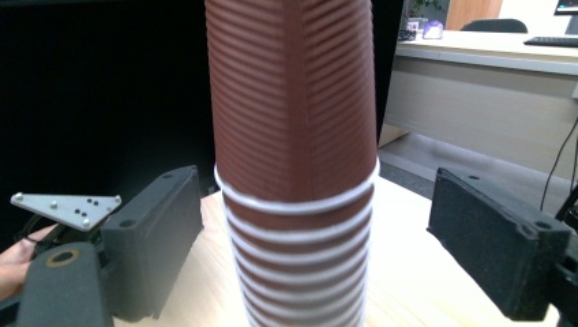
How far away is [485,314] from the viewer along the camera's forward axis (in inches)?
14.41

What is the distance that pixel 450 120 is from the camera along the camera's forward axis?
1650 millimetres

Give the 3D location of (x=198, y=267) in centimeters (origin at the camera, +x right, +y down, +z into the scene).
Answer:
(-14.1, 16.3, 46.1)

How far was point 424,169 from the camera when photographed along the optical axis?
2.140m

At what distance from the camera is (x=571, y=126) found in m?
1.242

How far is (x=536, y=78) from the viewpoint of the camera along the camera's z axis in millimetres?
1287

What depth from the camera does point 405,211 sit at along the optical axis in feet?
1.780

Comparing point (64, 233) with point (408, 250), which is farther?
point (408, 250)

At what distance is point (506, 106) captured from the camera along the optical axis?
55.64 inches

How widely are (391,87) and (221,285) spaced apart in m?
1.764

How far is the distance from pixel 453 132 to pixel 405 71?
1.490 feet

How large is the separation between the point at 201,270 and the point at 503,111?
1.582 metres

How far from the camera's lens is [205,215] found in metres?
0.574

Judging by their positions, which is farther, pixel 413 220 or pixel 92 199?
pixel 413 220

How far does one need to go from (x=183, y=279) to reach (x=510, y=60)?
63.29 inches

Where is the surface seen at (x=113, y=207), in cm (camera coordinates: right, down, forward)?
(-19.8, 5.1, 33.3)

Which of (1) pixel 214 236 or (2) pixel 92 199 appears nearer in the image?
(2) pixel 92 199
